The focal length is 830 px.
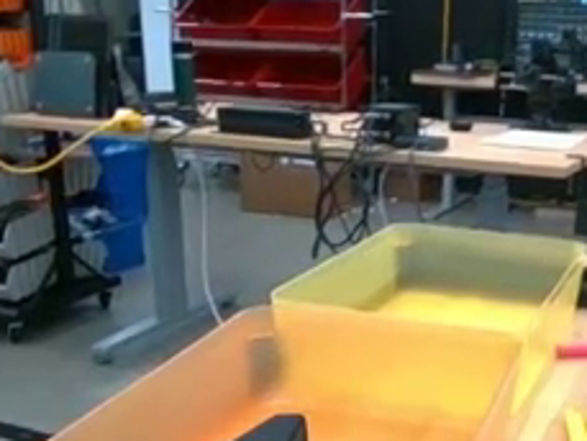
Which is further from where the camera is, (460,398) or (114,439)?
(460,398)

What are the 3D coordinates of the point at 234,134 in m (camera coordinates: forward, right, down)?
(2.394, -0.149, -0.231)

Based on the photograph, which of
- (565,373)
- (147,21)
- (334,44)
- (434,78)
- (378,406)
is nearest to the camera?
(378,406)

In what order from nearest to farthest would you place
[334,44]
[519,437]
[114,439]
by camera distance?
[114,439]
[519,437]
[334,44]

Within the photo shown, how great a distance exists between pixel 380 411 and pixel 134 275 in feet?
10.961

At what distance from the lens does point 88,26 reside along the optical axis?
277.3 cm

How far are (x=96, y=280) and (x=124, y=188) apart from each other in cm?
44.7

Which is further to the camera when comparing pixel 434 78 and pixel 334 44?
pixel 334 44

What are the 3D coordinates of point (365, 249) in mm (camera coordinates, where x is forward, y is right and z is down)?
(729, 64, 26)

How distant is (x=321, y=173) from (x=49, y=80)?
3.371ft

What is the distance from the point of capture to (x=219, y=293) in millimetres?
3480

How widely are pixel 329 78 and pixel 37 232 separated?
8.150 ft

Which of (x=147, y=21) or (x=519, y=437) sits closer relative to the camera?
(x=519, y=437)

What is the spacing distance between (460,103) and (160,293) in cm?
224.5

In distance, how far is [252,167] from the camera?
15.604ft

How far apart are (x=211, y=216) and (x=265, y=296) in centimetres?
139.7

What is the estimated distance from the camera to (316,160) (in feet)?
7.387

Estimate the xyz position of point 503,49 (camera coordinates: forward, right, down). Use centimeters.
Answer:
(498.1, 127.0, -102.5)

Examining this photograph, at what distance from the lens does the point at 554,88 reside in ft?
12.766

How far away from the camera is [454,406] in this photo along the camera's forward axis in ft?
1.718

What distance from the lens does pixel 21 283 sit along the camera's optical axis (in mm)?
3224

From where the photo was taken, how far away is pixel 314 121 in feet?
8.161

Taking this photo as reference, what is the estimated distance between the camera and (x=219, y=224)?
14.952 feet
